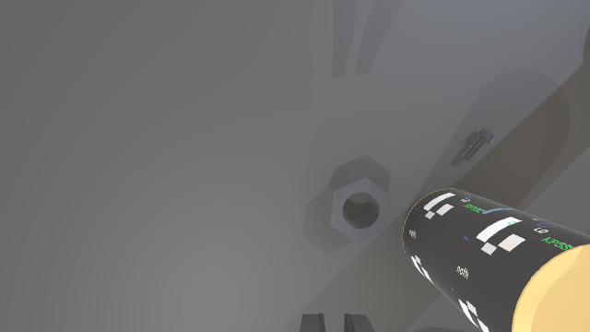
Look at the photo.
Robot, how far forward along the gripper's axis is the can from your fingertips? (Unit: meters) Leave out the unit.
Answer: 0.046
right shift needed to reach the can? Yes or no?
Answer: Yes
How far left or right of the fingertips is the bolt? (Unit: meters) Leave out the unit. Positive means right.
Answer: 0.112
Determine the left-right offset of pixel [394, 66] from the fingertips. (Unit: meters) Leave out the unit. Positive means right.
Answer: 0.052
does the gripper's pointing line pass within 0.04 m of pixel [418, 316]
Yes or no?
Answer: No
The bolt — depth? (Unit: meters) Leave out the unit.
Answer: 0.248
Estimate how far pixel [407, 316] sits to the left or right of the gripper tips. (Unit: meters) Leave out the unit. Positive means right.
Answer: 0.070
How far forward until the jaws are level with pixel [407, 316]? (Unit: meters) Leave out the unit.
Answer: 0.148
